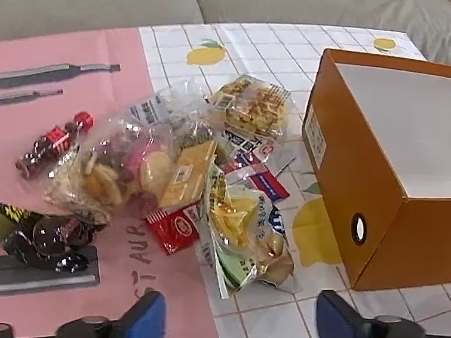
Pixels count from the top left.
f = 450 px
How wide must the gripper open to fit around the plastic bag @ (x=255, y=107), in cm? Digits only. 9.1
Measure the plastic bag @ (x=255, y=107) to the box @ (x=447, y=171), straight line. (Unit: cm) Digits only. 25.0
